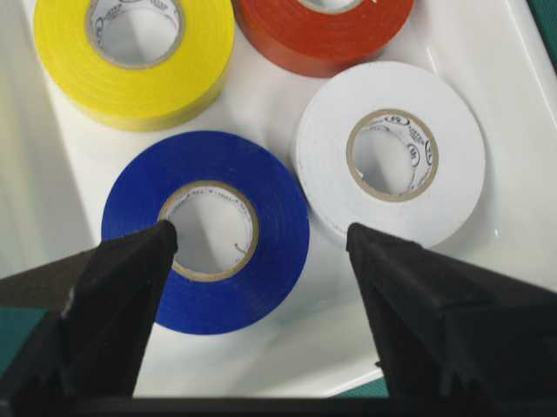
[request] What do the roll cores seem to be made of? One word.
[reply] Cardboard
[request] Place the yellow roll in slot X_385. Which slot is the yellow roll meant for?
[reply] Slot X_385
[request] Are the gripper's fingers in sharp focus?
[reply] No, they're blurry
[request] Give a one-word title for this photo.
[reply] Tapes
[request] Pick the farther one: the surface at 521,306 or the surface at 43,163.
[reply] The surface at 43,163
